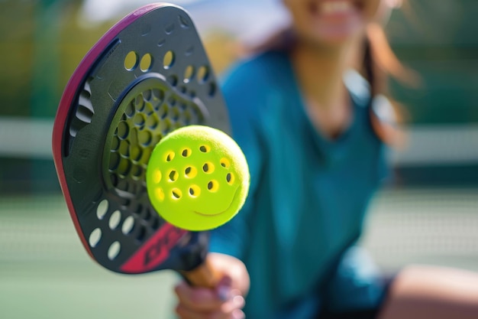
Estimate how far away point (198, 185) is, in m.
0.89
